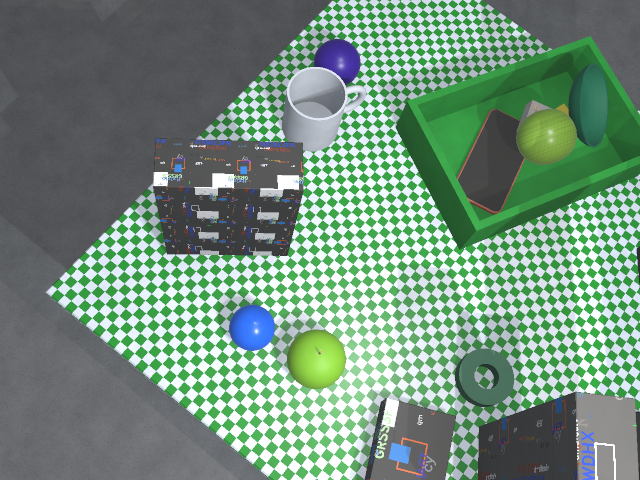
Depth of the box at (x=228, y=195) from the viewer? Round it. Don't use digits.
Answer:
eighty-two centimetres
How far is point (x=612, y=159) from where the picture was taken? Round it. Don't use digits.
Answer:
one hundred thirteen centimetres
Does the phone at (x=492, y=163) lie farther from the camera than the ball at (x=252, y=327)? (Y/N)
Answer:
Y
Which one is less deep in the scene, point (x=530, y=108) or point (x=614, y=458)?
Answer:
point (x=614, y=458)
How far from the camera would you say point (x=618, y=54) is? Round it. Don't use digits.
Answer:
two hundred centimetres
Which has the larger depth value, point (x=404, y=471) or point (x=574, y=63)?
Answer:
point (x=574, y=63)
